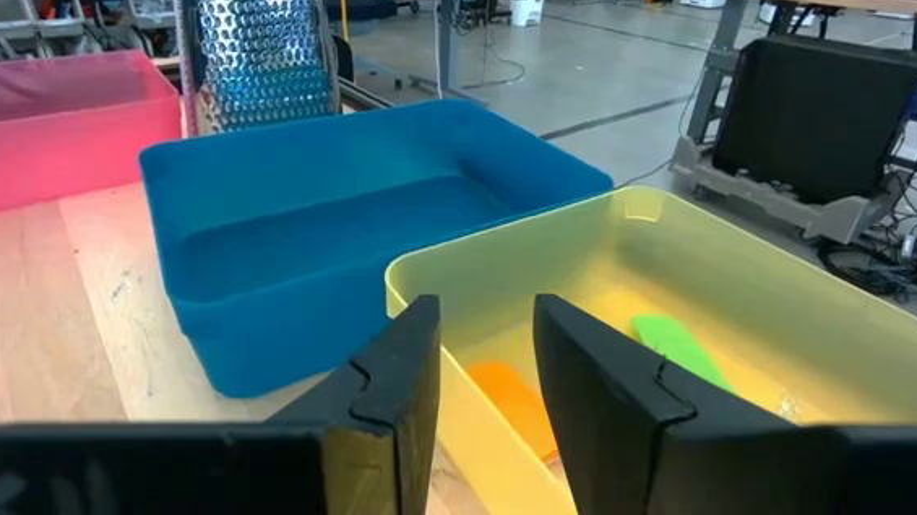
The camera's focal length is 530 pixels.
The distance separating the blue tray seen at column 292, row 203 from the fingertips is 316 millimeters.
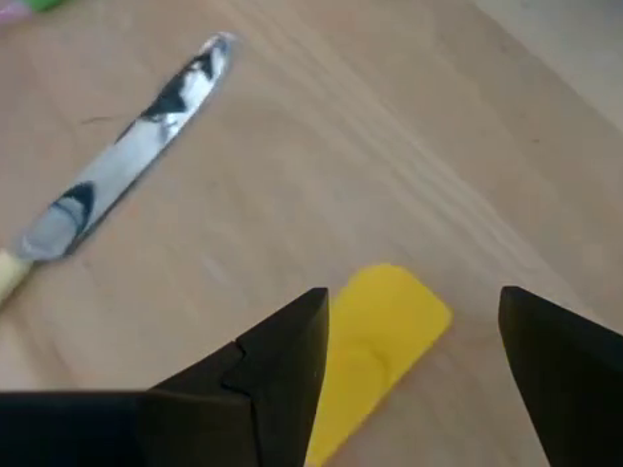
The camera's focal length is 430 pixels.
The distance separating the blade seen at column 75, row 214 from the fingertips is 125 millimeters.
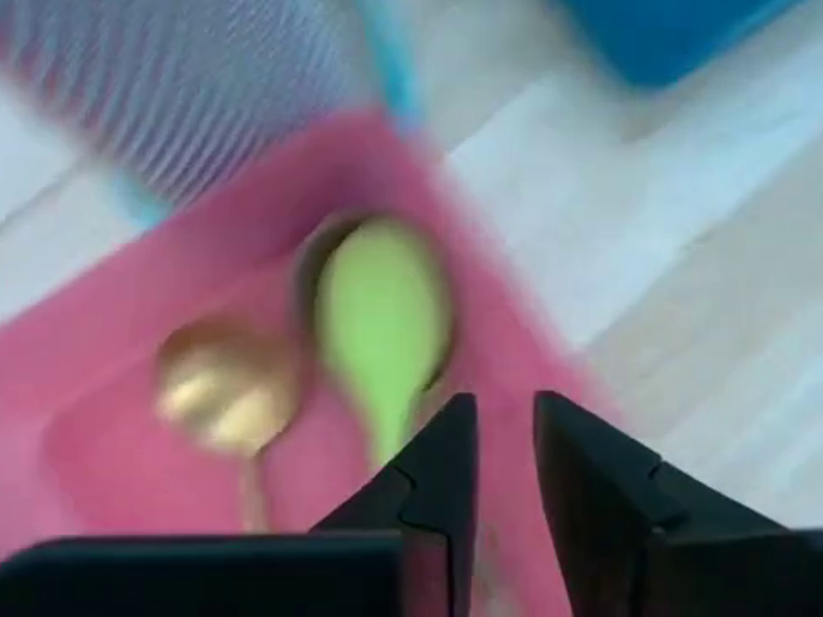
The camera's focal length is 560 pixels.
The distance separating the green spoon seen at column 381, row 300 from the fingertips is 82 millimeters.
